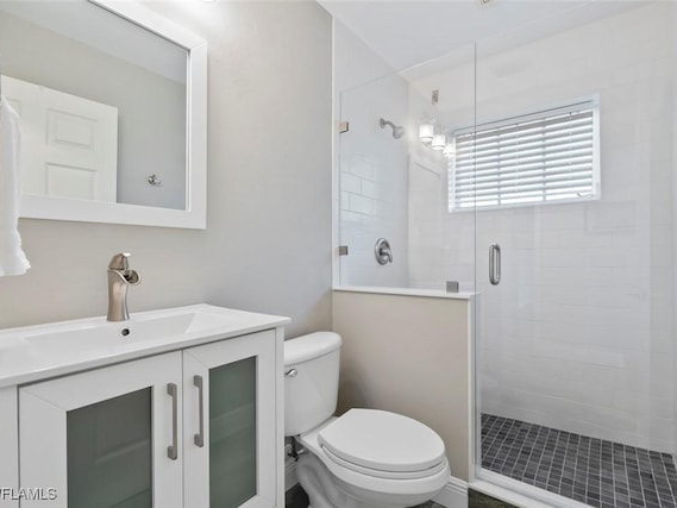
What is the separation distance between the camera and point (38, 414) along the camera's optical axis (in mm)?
711

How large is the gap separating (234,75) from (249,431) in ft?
4.58

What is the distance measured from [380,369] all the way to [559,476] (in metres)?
0.96

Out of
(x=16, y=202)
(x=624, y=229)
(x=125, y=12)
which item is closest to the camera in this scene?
(x=16, y=202)

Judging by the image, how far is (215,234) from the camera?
1.49m

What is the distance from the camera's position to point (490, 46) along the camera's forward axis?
2057 mm

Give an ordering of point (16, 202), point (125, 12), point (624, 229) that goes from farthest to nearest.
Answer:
point (624, 229)
point (125, 12)
point (16, 202)

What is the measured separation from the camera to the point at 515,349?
221 centimetres

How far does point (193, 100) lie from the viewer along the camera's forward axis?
142 centimetres

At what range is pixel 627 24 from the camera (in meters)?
1.93

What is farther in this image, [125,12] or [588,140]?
[588,140]

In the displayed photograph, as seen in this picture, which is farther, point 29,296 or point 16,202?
point 29,296

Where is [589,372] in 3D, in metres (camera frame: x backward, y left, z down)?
(-2.04, -1.46, 0.69)

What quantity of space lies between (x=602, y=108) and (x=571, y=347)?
141 centimetres

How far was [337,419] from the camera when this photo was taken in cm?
157

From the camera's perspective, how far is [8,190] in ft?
2.78

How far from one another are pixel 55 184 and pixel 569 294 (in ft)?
8.11

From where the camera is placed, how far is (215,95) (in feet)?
4.93

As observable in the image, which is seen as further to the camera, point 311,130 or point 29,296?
point 311,130

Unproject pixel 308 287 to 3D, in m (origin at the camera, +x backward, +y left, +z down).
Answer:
(-1.93, 0.15, 0.18)

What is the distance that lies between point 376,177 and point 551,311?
4.41 ft

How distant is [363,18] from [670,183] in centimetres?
190

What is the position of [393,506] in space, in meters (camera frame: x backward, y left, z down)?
(-1.29, -0.20, 0.91)
